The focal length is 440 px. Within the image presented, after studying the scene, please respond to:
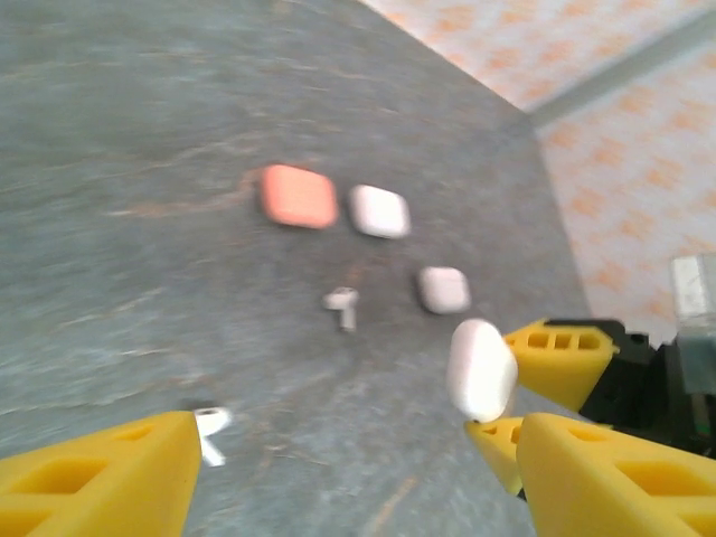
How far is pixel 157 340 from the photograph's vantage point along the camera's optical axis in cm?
24.3

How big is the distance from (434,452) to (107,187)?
0.315 metres

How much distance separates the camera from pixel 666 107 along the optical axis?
73.0 cm

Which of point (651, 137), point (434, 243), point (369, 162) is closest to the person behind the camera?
point (369, 162)

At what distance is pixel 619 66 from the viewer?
2.490 feet

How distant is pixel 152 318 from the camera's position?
244 millimetres

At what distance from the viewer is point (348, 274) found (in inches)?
14.29

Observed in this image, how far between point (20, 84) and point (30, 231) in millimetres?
83

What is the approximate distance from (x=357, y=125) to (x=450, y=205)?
0.500ft

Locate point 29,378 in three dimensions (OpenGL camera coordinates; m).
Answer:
(-0.147, -0.050, -0.199)

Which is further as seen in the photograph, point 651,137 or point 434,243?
point 651,137

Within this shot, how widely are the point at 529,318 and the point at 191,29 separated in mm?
494

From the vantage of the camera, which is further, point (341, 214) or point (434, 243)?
point (434, 243)

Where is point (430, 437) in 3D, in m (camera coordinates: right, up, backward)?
(0.066, -0.143, -0.373)

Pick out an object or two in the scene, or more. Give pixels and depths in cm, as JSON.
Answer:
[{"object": "tiny white stemmed earbud", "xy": [209, 431], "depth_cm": 23.9}]

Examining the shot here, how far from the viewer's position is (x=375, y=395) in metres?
0.344

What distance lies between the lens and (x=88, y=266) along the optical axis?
0.754ft

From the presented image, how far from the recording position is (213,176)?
30.0 centimetres
